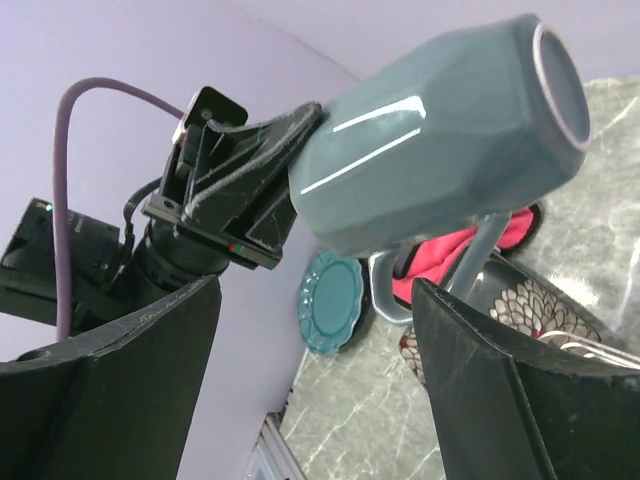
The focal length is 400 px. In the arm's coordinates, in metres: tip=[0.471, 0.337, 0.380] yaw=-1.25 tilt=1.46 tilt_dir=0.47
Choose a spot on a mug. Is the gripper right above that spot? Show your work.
Mug: pixel (440, 130)
Going straight down, the gripper lands: right of the image
Gap right in the image ≈ 0.059 m, ignoring height (the point only appears left of the landing spot because of the viewpoint)
Gap up in the image ≈ 0.041 m
Image right, in the arm's axes = (cos(yaw), sin(yaw)) = (cos(-1.25), sin(-1.25)) = (0.315, -0.949)
Image up, in the arm's axes = (-sin(yaw), cos(yaw)) = (0.949, 0.315)
Move = gap right × image right + gap up × image up = 0.059 × (0.315, -0.949) + 0.041 × (0.949, 0.315) = (0.057, -0.043) m
Goal = tip + move = (0.471, 0.337) + (0.057, -0.043) = (0.528, 0.294) m
Length of the move = √(0.057² + (-0.043)²) = 0.071 m
Lined up (within 0.02 m)? 0.071 ≥ 0.02, so no
